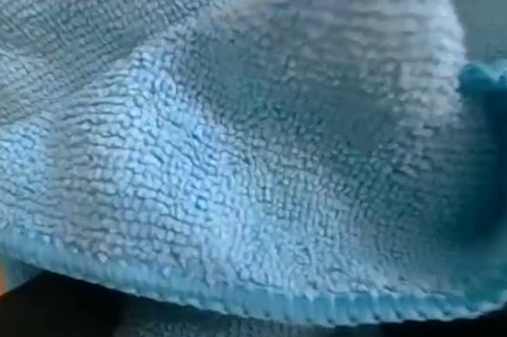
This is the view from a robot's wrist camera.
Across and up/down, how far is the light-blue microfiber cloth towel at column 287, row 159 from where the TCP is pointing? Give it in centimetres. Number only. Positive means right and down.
[+0.3, -3.4]
